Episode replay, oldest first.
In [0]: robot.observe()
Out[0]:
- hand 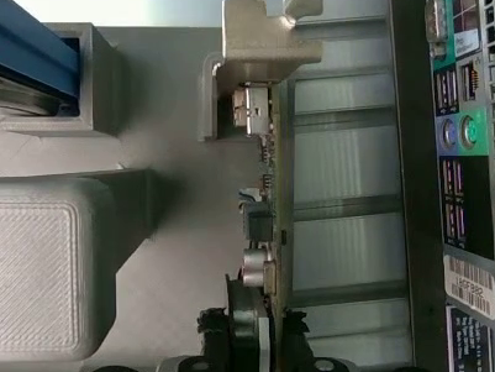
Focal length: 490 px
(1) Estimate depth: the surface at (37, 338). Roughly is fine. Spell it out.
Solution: seventy-three millimetres
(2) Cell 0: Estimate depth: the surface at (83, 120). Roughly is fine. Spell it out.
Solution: one hundred seventy millimetres
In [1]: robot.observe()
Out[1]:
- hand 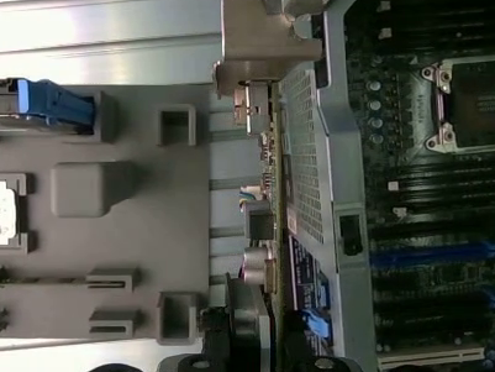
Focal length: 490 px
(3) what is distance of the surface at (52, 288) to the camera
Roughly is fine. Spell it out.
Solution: three hundred ninety-one millimetres
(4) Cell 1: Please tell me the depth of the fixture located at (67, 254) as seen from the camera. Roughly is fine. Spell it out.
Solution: three hundred ninety-one millimetres
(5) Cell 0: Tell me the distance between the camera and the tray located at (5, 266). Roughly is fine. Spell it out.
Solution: seventy-two millimetres
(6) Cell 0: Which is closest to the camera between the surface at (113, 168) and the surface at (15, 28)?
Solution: the surface at (15, 28)
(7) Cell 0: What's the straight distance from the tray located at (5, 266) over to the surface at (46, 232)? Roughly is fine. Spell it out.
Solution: eight millimetres
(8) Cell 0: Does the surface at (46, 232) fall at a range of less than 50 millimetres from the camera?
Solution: no
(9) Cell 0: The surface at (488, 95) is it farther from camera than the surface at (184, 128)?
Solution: no
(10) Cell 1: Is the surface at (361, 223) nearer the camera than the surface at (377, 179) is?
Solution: yes
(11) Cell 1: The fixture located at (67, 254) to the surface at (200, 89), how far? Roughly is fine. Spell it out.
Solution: one hundred seventy-two millimetres
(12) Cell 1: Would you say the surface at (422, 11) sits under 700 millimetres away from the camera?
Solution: yes
